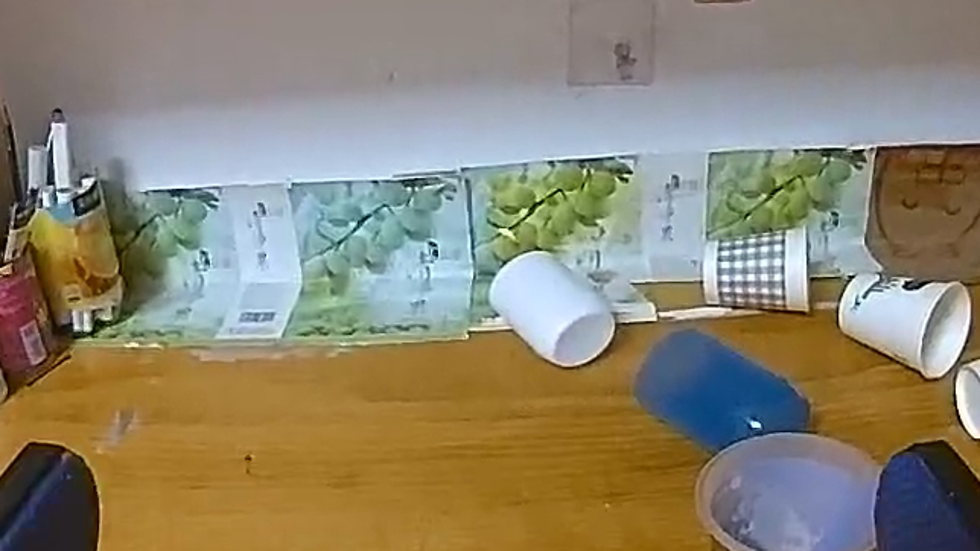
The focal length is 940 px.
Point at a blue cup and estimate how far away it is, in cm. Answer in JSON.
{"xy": [699, 384], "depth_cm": 56.2}
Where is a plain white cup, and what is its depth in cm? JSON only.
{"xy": [554, 308], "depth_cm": 66.9}
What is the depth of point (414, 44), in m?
0.75
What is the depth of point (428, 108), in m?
0.77
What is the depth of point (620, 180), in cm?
79.0
